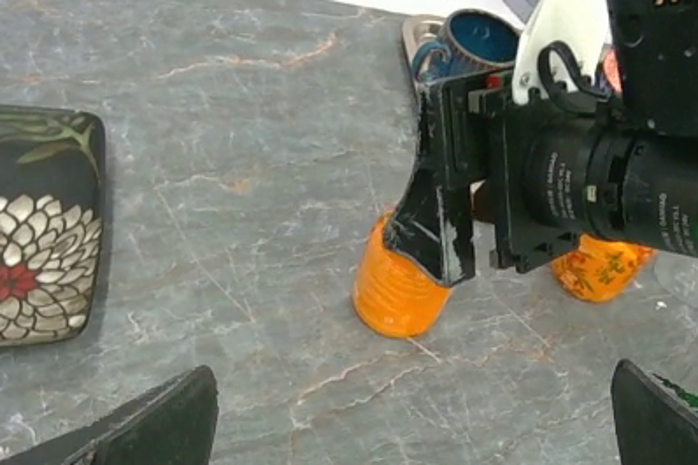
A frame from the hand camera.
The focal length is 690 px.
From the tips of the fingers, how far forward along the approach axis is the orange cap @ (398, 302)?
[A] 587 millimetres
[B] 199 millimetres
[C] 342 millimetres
B

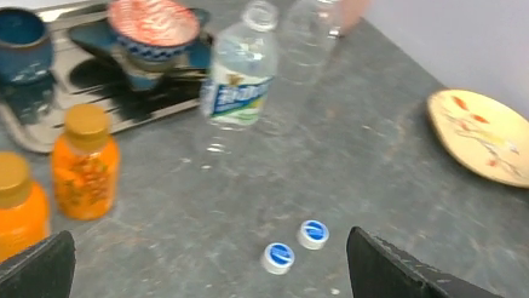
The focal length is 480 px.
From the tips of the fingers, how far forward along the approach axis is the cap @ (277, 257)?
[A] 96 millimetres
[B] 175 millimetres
B

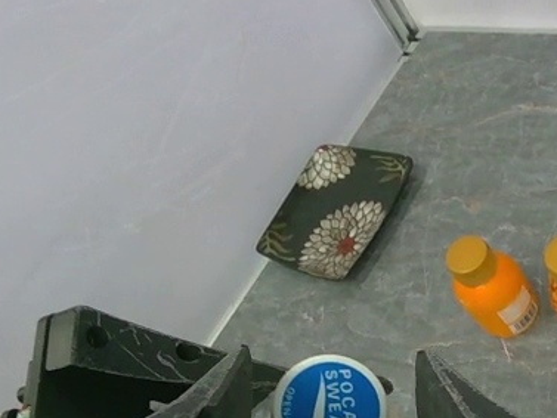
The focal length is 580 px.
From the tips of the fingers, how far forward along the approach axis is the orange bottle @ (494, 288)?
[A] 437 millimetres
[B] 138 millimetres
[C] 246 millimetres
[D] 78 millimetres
C

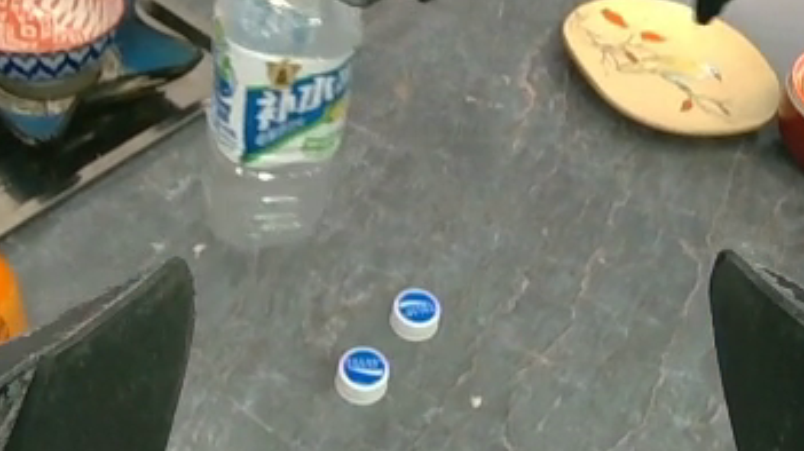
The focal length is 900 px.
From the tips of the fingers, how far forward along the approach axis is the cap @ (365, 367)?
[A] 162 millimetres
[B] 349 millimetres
A

